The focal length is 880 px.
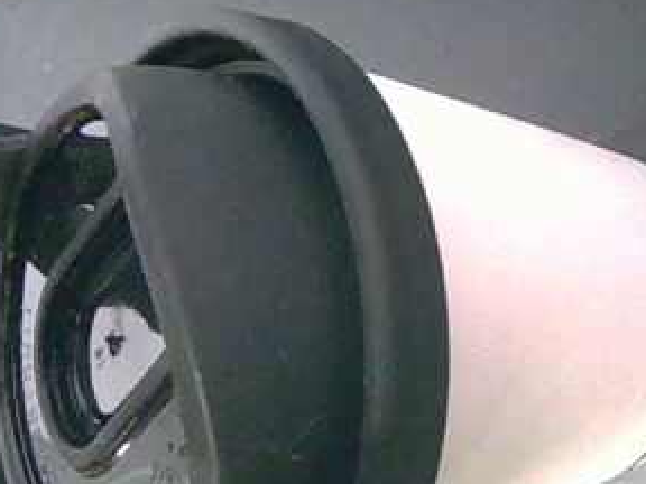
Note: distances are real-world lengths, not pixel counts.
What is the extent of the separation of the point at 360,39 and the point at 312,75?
172 mm

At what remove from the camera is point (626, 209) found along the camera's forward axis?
0.14 m

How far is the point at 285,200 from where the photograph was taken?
0.322 ft

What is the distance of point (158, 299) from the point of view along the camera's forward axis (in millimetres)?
93

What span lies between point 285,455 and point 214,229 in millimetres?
25

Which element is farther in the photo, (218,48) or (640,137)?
(640,137)

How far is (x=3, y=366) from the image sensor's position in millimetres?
138

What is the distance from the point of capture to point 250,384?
90mm

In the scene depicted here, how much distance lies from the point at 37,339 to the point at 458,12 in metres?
0.15

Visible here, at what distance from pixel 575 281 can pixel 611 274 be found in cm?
1.1

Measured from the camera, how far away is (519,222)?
4.47 inches

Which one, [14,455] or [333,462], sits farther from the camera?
[14,455]

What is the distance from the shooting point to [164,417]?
0.10m

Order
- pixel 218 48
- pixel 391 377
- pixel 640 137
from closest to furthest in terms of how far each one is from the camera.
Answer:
1. pixel 391 377
2. pixel 218 48
3. pixel 640 137

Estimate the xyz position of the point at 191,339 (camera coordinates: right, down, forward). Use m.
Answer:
(-0.013, 0.010, 0.089)

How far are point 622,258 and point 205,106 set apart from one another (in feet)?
0.22

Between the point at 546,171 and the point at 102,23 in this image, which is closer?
the point at 546,171

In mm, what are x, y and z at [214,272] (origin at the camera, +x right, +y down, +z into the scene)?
(-11, 3, 92)

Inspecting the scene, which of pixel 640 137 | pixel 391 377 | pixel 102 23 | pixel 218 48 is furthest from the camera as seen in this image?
pixel 102 23

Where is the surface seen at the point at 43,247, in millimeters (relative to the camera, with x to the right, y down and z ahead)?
(-40, 1, 135)

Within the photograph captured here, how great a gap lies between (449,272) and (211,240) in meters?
0.03

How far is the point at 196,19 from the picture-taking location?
0.386 feet

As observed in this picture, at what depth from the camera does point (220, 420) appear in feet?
0.29
